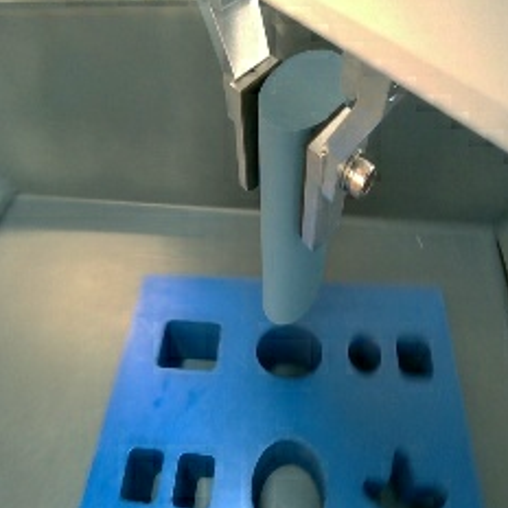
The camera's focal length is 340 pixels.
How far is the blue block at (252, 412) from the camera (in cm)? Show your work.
Physical size ≈ 22.7 cm
Opposite edges: (108, 412), (463, 412)
Size in pixels = 463 − 108 = 355 px
Depth = focal length × physical size ÷ size in pixels = 340 × 22.7 ÷ 355 = 21.7 cm
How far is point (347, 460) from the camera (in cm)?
20.3
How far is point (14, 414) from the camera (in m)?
0.280
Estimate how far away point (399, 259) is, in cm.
32.8
